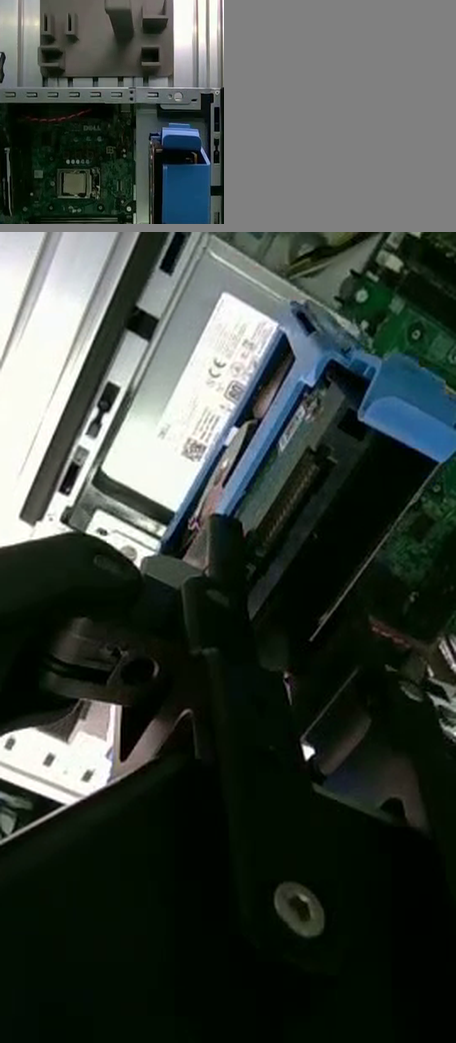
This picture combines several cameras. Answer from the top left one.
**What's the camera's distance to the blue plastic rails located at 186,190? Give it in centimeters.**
12.8 centimeters

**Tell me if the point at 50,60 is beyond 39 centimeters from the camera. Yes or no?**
Yes

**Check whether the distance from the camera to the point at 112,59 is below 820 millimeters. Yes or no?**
Yes

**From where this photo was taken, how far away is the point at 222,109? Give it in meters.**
0.323 meters

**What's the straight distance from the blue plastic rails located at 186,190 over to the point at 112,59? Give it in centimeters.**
39.2 centimeters

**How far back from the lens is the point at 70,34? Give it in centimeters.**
48.5 centimeters

